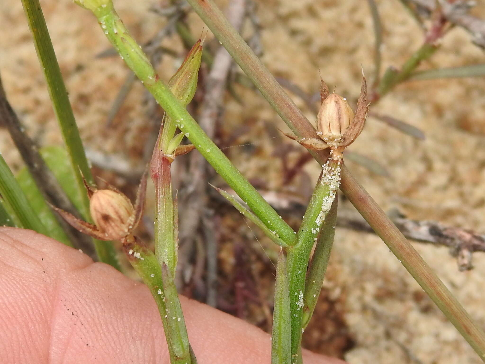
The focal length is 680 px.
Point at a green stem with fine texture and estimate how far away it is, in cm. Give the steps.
Position in the image: (187, 121)
Edges: (96, 11), (290, 243)
Size in pixels = √((290 - 96)² + (243 - 11)²) = 302 px
Actual size ≈ 1.9 cm
Depth = focal length · actual size / size in pixels = 680 · 1.9 / 302 = 4.3 cm
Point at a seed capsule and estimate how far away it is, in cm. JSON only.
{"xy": [111, 213], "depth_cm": 4.2}
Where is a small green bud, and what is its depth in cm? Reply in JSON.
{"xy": [187, 75], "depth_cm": 4.5}
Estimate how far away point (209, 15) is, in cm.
4.5
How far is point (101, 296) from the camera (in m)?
0.063
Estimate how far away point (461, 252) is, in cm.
5.7
